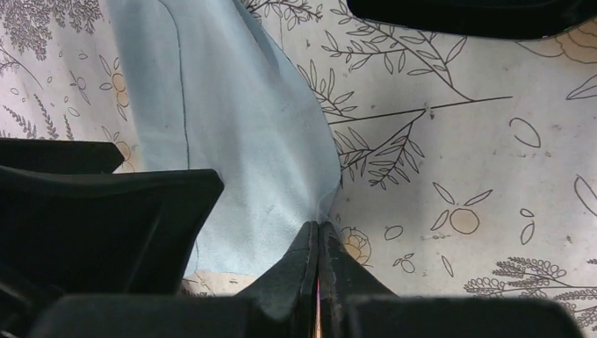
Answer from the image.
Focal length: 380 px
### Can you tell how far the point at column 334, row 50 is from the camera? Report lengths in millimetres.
129 millimetres

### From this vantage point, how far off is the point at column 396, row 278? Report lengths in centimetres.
14 centimetres

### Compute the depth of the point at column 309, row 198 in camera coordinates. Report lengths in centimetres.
15 centimetres

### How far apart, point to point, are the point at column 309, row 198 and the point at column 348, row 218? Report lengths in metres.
0.02 metres

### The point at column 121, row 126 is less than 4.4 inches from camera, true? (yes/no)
no

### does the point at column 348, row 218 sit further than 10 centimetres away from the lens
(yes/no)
yes

